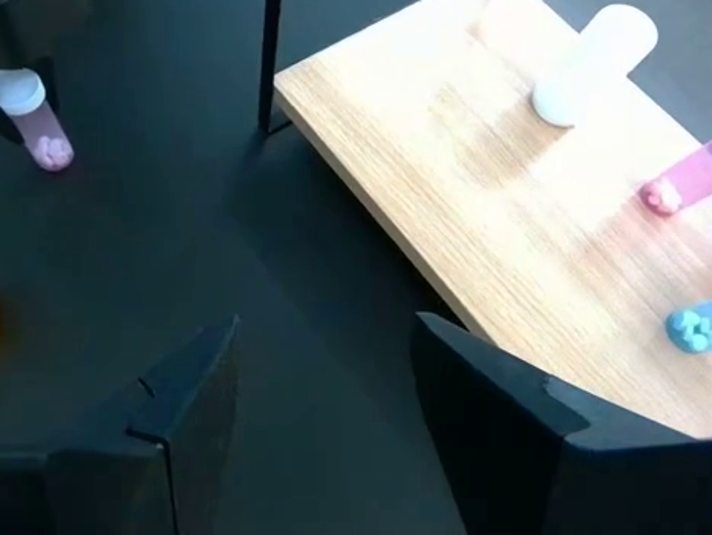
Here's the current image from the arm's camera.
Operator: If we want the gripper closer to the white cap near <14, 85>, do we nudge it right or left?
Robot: left
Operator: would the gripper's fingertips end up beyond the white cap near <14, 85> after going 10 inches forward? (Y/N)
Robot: Y
